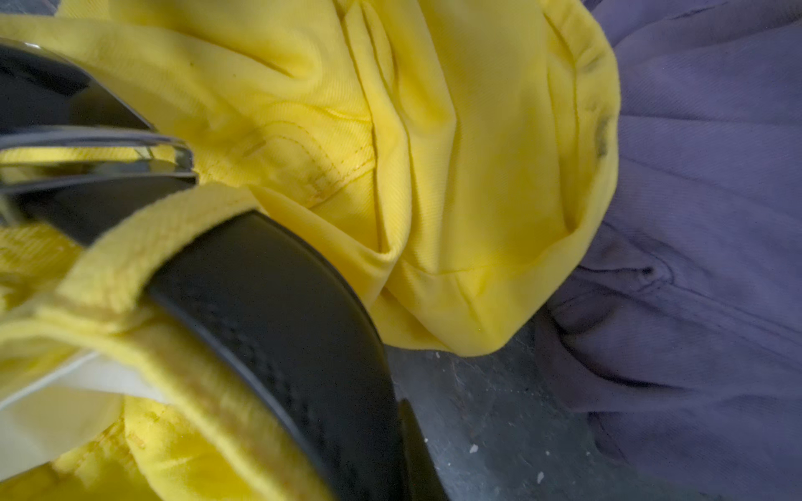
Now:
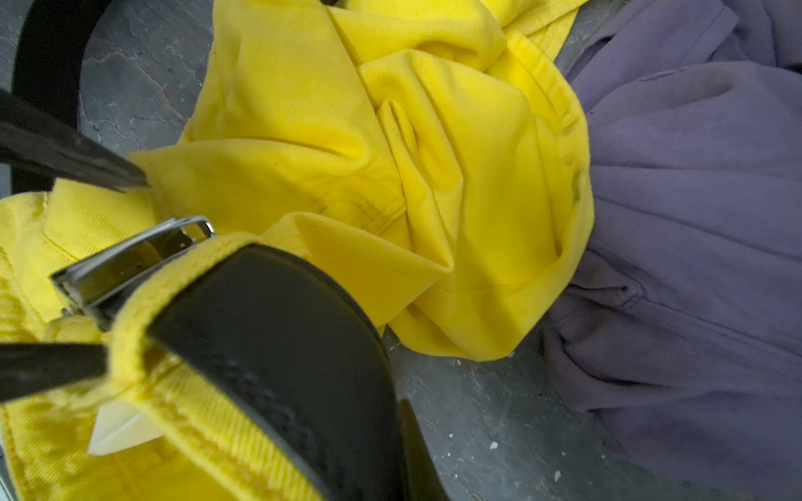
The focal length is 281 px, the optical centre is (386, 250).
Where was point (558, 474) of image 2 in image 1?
[541, 475]
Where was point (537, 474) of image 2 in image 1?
[519, 477]
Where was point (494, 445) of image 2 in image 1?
[474, 448]
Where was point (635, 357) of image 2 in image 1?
[652, 354]
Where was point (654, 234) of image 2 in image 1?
[691, 203]
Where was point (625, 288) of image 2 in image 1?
[650, 270]
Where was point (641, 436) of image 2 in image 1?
[645, 440]
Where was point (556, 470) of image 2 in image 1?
[539, 471]
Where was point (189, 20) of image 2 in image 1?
out of view
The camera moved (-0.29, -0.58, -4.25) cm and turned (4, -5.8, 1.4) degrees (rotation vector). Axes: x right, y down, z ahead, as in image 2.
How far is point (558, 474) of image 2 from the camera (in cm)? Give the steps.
Same point in image 1: (541, 475)
Lens distortion: small, but non-square pixels can throw off triangulation
Depth by eye ≈ 20.2 cm
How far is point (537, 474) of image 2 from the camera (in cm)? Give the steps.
Same point in image 1: (519, 477)
Lens distortion: small, but non-square pixels can throw off triangulation
Depth by eye ≈ 20.2 cm
